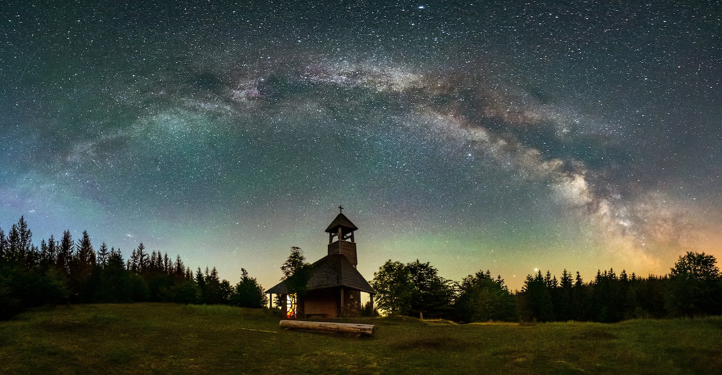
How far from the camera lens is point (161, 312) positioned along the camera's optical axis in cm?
3395

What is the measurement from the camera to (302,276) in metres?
40.9

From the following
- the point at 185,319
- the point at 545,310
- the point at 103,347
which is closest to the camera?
the point at 103,347

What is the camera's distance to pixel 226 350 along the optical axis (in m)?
19.7

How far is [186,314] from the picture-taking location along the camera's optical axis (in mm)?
34045

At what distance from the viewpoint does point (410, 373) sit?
1696cm

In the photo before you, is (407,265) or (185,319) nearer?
(185,319)

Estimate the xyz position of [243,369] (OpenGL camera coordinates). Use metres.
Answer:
(-4.42, -6.86, -16.77)

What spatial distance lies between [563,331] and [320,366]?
1451 cm

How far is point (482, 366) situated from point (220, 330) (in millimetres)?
14729

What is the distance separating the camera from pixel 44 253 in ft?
238

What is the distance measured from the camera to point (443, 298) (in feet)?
173

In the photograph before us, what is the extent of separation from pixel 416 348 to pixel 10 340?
17.4 metres

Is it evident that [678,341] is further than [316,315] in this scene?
No

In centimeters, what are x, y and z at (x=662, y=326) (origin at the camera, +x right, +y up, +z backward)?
(1603, -754, -2560)

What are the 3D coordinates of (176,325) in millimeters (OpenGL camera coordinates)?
(-10774, -8133, -25976)

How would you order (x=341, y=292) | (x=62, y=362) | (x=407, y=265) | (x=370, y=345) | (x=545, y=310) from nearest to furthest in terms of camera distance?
(x=62, y=362) < (x=370, y=345) < (x=341, y=292) < (x=407, y=265) < (x=545, y=310)

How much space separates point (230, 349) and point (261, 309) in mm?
24049

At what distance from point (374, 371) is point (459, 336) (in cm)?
898

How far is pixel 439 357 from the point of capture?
1951 centimetres

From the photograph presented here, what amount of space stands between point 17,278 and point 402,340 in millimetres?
25722

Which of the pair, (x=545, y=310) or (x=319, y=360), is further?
(x=545, y=310)

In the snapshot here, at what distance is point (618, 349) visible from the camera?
19467 millimetres
